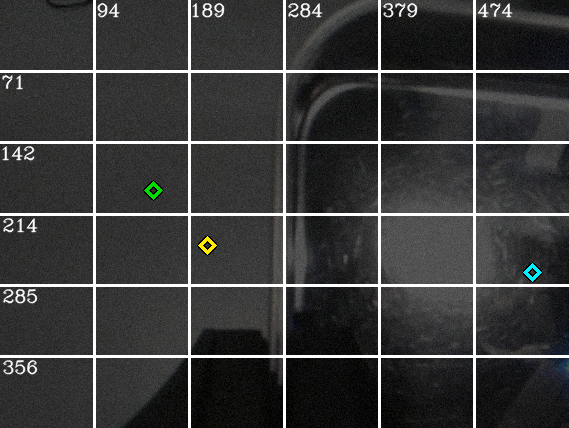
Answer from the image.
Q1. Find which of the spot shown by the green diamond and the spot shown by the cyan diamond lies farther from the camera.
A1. It's the spot shown by the green diamond.

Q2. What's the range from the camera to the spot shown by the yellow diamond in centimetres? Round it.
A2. The camera is 132 cm from the spot shown by the yellow diamond.

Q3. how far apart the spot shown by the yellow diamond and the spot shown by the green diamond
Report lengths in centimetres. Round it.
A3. Somewhere around 21 cm.

